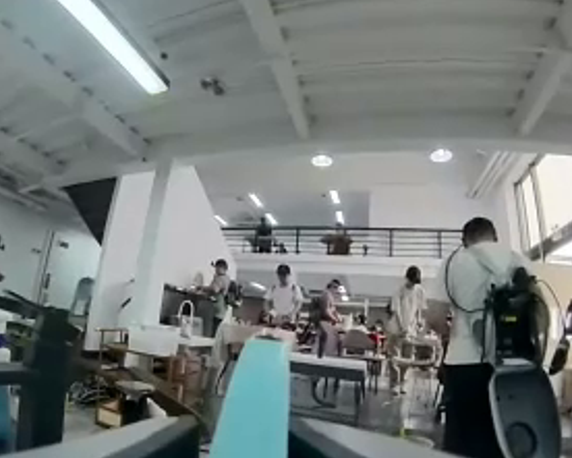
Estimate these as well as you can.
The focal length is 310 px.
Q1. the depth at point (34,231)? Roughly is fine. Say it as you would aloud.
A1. four hundred thirty-seven centimetres

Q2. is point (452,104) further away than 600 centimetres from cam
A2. no

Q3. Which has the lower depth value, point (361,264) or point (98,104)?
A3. point (98,104)

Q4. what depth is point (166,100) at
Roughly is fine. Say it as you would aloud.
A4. two hundred seventy-eight centimetres

